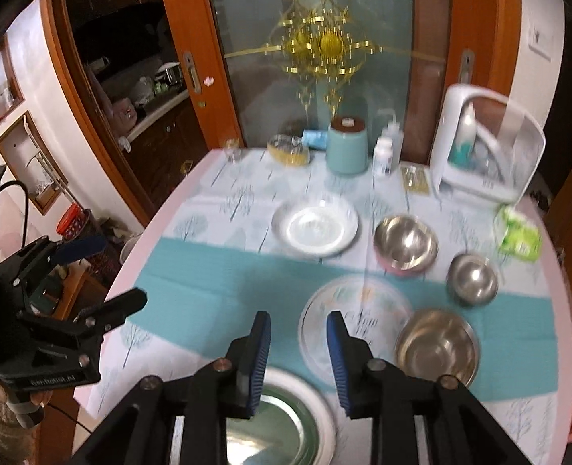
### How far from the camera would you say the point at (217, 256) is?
~0.51 m

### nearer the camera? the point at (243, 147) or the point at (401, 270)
The point at (401, 270)

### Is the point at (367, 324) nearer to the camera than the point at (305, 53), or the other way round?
The point at (367, 324)

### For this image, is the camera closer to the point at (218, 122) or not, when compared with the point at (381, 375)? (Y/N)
N

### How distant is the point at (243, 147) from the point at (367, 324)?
~0.68 m

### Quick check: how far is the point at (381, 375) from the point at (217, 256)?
~0.47 m

